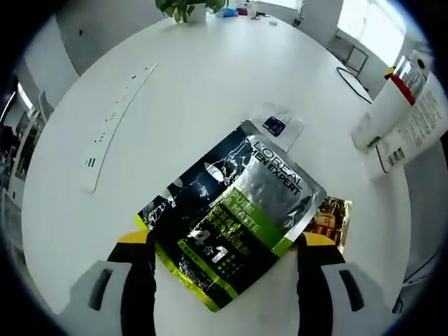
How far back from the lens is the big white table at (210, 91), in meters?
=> roughly 0.196 meters
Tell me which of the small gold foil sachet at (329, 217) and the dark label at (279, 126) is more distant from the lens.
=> the dark label
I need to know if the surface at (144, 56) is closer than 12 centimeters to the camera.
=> nope
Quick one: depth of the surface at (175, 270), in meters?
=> roughly 0.103 meters
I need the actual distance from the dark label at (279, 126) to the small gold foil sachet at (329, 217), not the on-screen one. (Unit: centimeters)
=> roughly 12.0 centimeters
